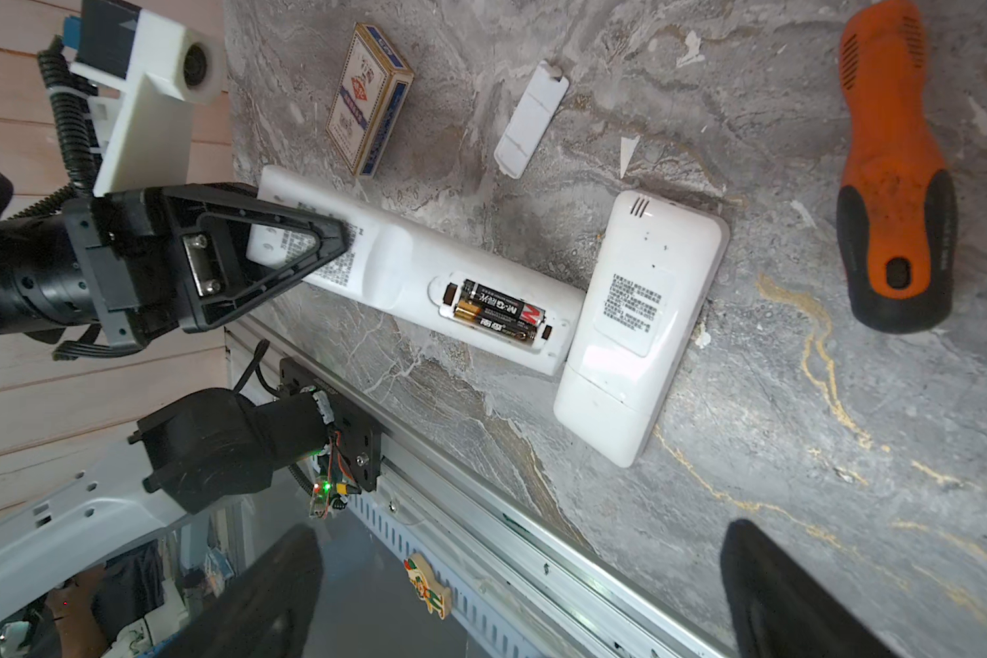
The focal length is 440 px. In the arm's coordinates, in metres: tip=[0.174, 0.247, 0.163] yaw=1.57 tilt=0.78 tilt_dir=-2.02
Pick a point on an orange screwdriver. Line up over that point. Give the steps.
Orange screwdriver: pixel (898, 201)
Where the gripper would land: (723, 371)
Offset right in the picture ~ 0.055 m
Offset up in the picture ~ 0.071 m
Picture right, in the arm's axes = (cos(yaw), sin(yaw)) = (cos(1.57), sin(1.57)) = (0.001, 1.000)
Picture up, in the arm's axes = (-sin(yaw), cos(yaw)) = (-1.000, 0.001)
Move = offset right * picture right + offset up * picture up = 0.055 * (0.001, 1.000) + 0.071 * (-1.000, 0.001) = (-0.071, 0.055) m
Target = tip + move = (0.174, 0.247) + (-0.071, 0.055) = (0.103, 0.302) m
Length of the move = sqrt((-0.071)**2 + 0.055**2) = 0.090 m
Lined up before the move (within 0.02 m)? 0.090 >= 0.02, so no
